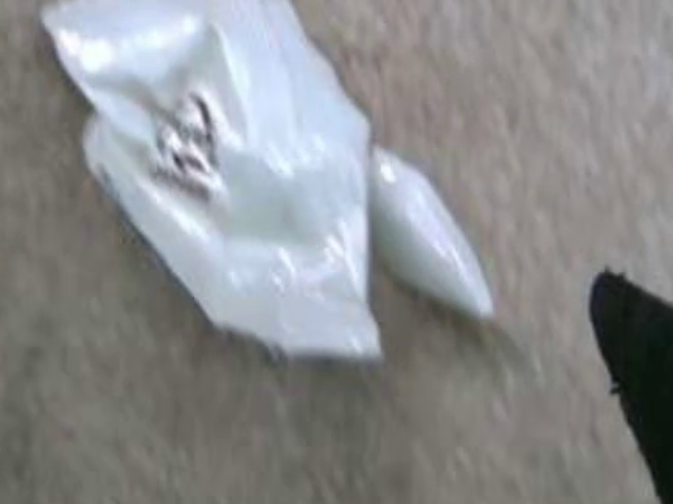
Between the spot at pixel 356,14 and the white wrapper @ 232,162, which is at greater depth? The spot at pixel 356,14.
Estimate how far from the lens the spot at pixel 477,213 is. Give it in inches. 6.7 in.
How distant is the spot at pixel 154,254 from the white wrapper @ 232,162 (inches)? 0.8 in.
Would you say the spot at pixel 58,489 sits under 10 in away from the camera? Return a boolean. True
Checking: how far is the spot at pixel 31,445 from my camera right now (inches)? 5.2 in.
